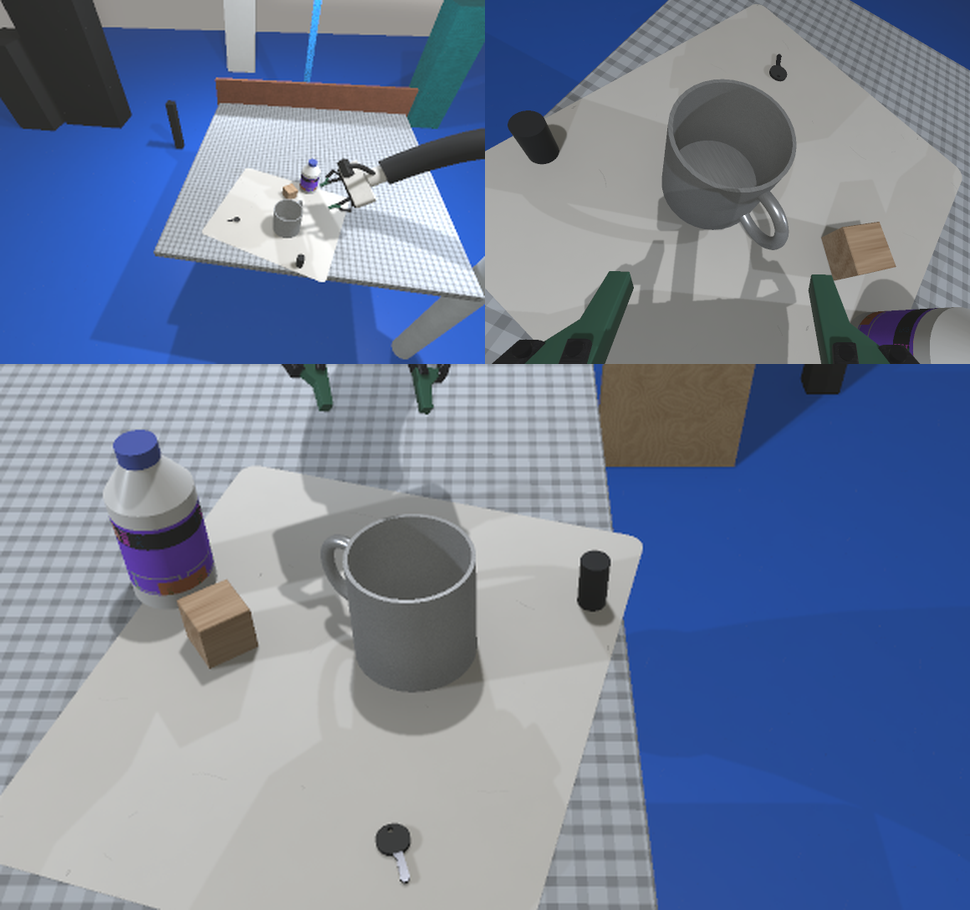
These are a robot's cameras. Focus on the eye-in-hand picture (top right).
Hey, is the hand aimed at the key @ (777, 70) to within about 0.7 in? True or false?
false
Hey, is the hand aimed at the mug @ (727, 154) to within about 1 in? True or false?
false
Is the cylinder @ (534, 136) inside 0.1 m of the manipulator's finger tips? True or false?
false
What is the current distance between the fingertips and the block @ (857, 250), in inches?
6.7 in
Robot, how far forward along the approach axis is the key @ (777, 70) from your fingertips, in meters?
0.301 m
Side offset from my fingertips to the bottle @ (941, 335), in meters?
right: 0.123 m
